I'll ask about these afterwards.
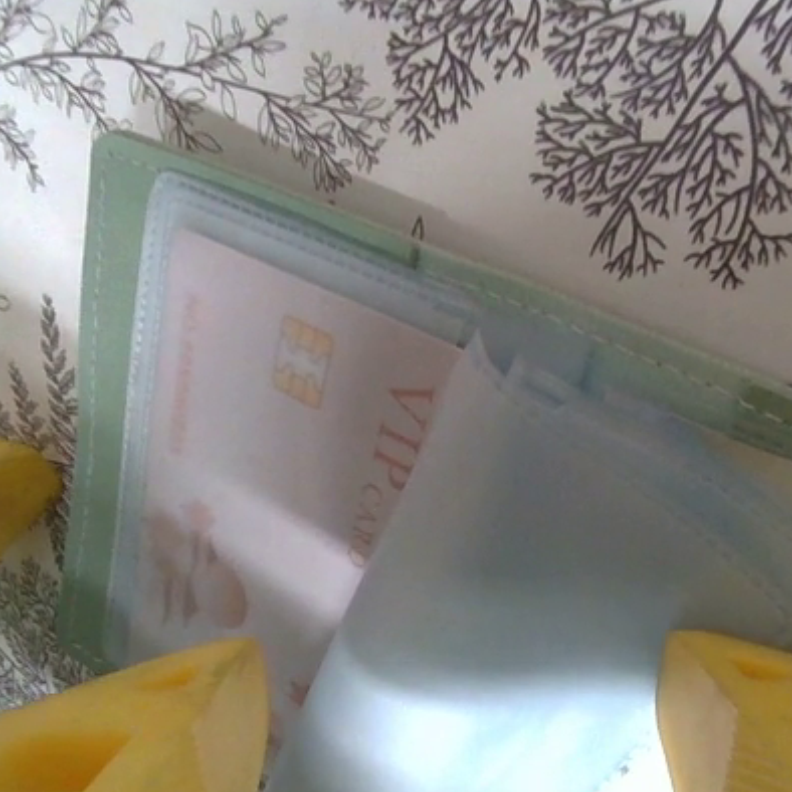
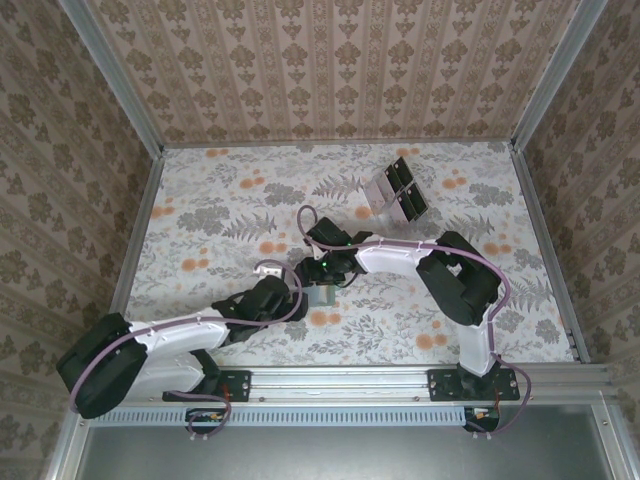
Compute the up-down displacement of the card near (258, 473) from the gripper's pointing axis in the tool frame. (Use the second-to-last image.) Nudge it 0.8 cm up.
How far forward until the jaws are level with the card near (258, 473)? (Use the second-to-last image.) 3.1 cm ahead.
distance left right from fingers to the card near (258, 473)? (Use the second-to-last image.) Looks like 3.0 cm to the left.
